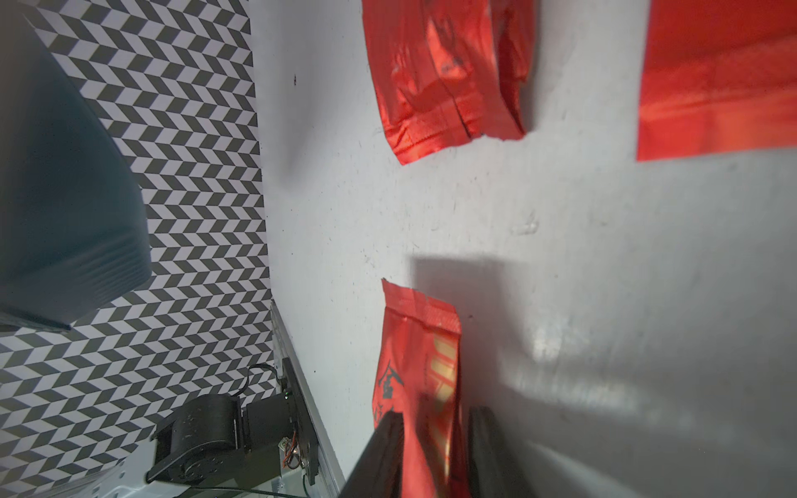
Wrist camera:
Relative to the gripper, how far over to the left or right is the bag near (416, 386)? -> left by 0.004 m
Which vertical way does the arm shift, in its camera's picture, to aim straight at the bag near (416, 386)? -> up
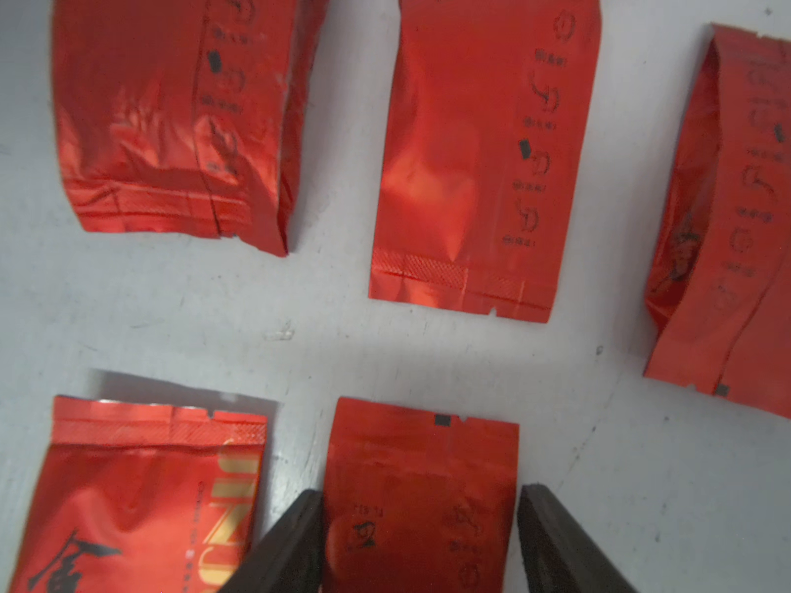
Relative to the gripper, how far over to the left or right is the bag near (179, 81)? -> left by 0.058 m
Which vertical way does the arm shift, in its camera's picture, to aim straight at the bag near (179, 81)? -> up
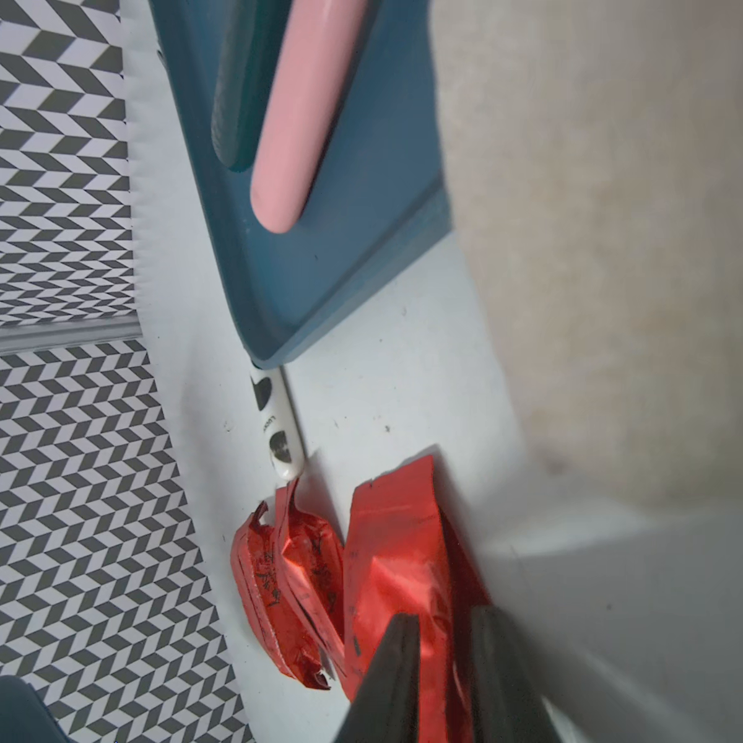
Relative to the gripper, how far over to the left or right is the flatter blue tray near (299, 277)? -> left by 0.041 m
Which vertical way does the arm shift, in its camera's picture, to aim straight at the flatter blue tray near (299, 277)? -> up
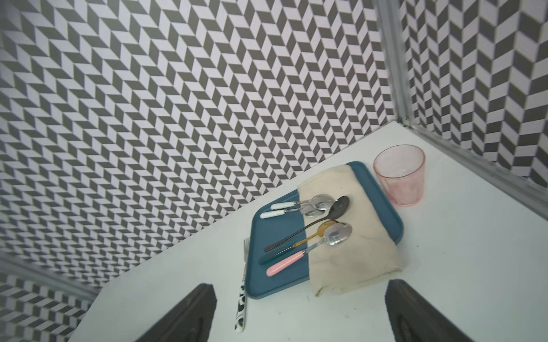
Relative to the gripper, how far over to the left or right is the beige cloth near (343, 266)? -> right by 0.086 m
